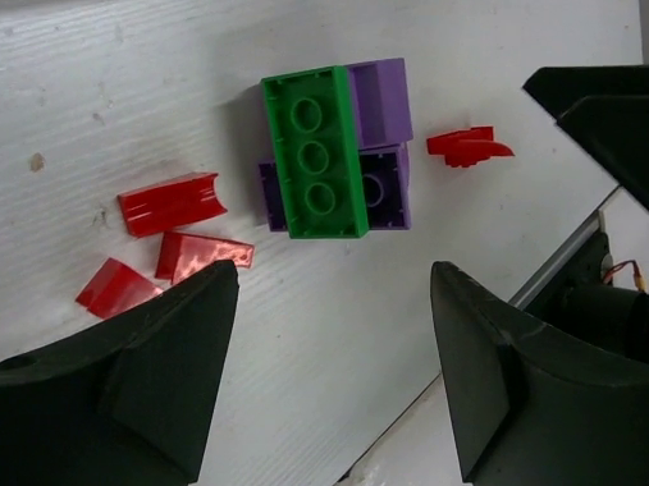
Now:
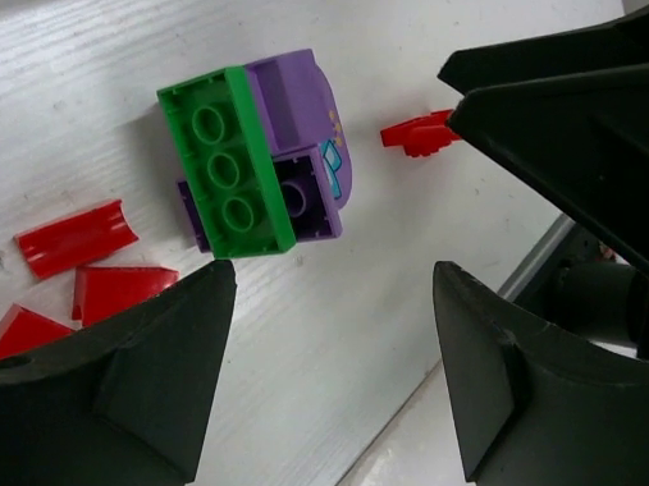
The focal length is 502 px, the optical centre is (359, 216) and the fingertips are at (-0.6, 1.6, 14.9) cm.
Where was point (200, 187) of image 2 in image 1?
[285, 170]
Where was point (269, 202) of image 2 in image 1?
[354, 190]
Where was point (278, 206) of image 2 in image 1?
[359, 195]
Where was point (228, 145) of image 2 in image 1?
[320, 135]
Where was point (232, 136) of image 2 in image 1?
[326, 127]
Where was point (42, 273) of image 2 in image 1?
[137, 232]
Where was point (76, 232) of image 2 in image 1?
[169, 198]
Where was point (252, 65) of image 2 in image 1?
[352, 67]
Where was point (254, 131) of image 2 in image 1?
[348, 125]
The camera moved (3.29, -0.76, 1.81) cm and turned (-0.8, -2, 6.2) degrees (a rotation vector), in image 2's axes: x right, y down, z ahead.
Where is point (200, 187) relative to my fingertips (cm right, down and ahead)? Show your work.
Same point in image 1: (285, 170)
Lens distortion: small
With the camera's turn undone = (285, 170) rotated by (0.8, 2, -6.2) degrees = (298, 170)
Disparity in x = 298 - 200 = 98 px
Pixels from centre = 298 - 359 = -61 px
Depth = (focal length * move right - pixels from centre * move ahead) / disparity = (502 * 3.29 - (-61) * 1.81) / 98 = (1651.58 - (-110.41)) / 98 = 1761.99 / 98 = 18.0 cm
Right of the camera = (x - centre x) * depth / focal length = (200 - 359) * 18.0 / 502 = -5.7 cm
Down from the camera = (y - centre y) * depth / focal length = (187 - 216) * 18.0 / 502 = -1.0 cm
Offset = (right, down, depth) - fingertips = (-5.7, -1.0, 18.0) - (-0.6, 1.6, 14.9) = (-5.1, -2.6, 3.1) cm
Would the fingertips close on that exact spot? no
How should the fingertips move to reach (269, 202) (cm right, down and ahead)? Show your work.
Same point in image 1: (354, 190)
Lens distortion: small
With the camera's turn undone = (354, 190) rotated by (0.8, 2, -6.2) degrees = (368, 183)
Disparity in x = 368 - 269 = 99 px
Pixels from centre = 368 - 359 = 9 px
Depth = (focal length * move right - pixels from centre * move ahead) / disparity = (502 * 3.29 - 9 * 1.81) / 99 = (1651.58 - 16.29) / 99 = 1635.29 / 99 = 16.5 cm
Right of the camera = (x - centre x) * depth / focal length = (269 - 359) * 16.5 / 502 = -3.0 cm
Down from the camera = (y - centre y) * depth / focal length = (202 - 216) * 16.5 / 502 = -0.5 cm
Offset = (right, down, depth) - fingertips = (-3.0, -0.5, 16.5) - (-0.6, 1.6, 14.9) = (-2.4, -2.1, 1.6) cm
Would the fingertips close on that exact spot? no
